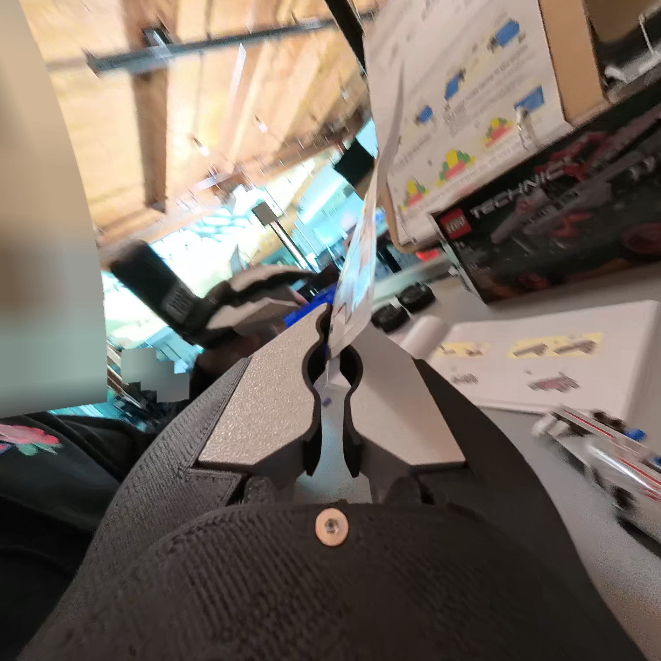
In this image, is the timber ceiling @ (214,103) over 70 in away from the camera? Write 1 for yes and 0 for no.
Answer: 1
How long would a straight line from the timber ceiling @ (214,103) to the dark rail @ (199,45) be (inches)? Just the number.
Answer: 64.5
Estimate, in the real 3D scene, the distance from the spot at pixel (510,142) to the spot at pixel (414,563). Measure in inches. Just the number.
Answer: 19.3
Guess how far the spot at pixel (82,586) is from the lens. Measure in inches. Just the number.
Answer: 1.8
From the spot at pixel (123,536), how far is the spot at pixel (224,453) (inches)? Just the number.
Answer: 0.8
